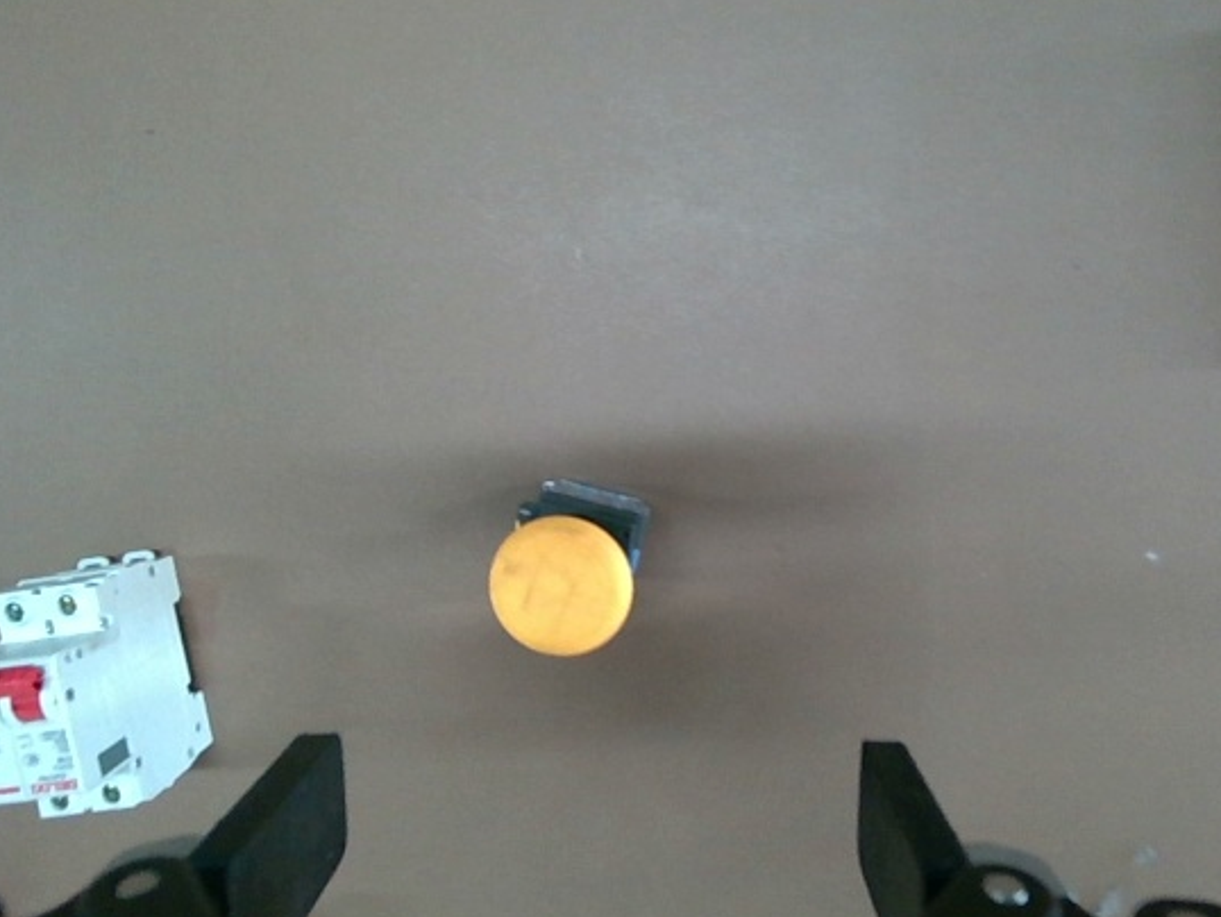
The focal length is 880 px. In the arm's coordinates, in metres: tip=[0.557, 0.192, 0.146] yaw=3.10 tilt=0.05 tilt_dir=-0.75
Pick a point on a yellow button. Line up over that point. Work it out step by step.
Yellow button: at (559, 570)
Where the gripper would land: (649, 573)
Error right in the image ~ -0.021 m
Error up in the image ~ 0.019 m
Image right, in the arm's axes = (cos(yaw), sin(yaw)) = (cos(3.10), sin(3.10)) = (-0.999, 0.042)
Image up, in the arm's axes = (-sin(yaw), cos(yaw)) = (-0.042, -0.999)
Move = error right * image right + error up * image up = -0.021 * (-0.999, 0.042) + 0.019 * (-0.042, -0.999) = (0.020, -0.020) m
New position = tip + move = (0.557, 0.192) + (0.020, -0.020) = (0.577, 0.172) m
Length of the move = sqrt(0.020**2 + (-0.020)**2) = 0.028 m
Lined up to begin with (within 0.02 m)? 0.028 >= 0.02, so no
